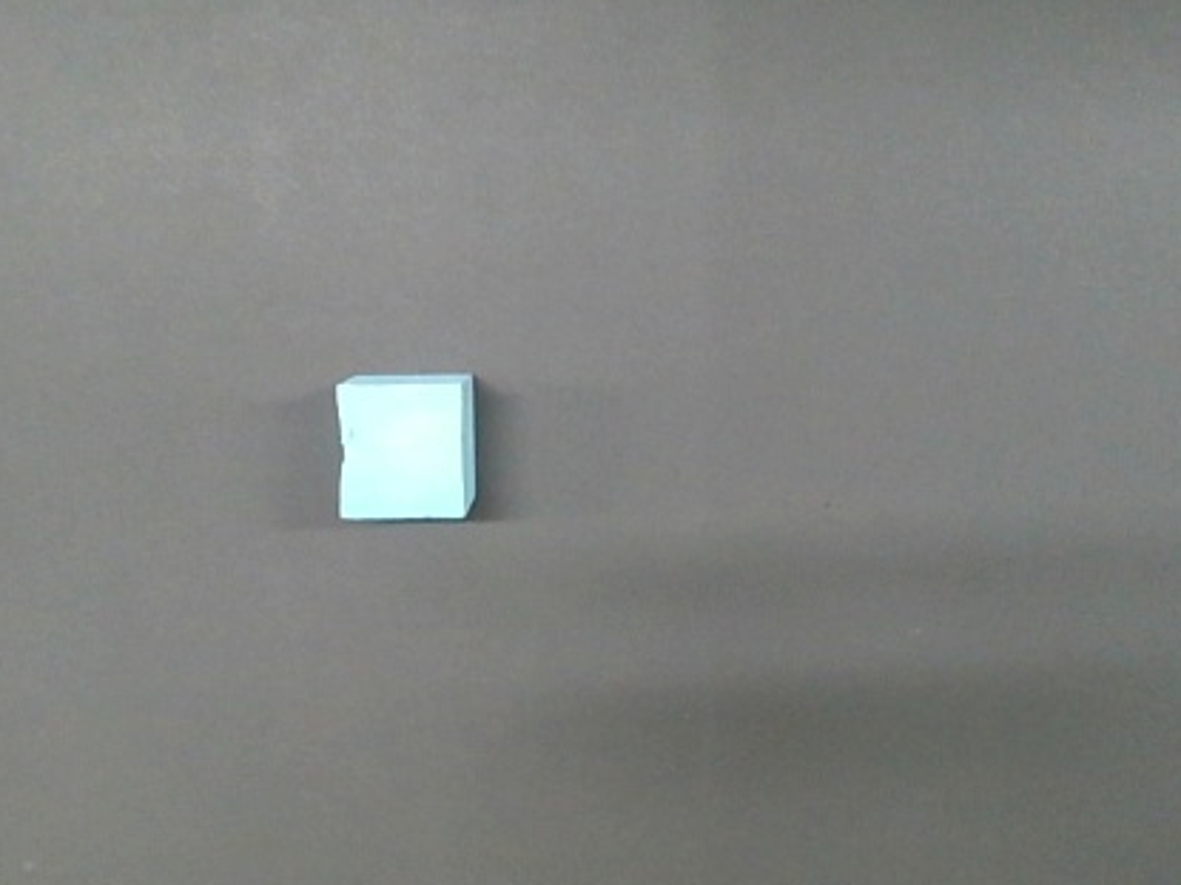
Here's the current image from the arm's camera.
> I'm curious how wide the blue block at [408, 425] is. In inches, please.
Approximately 2.3 in.
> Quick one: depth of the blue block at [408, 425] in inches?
Estimated at 19.6 in.
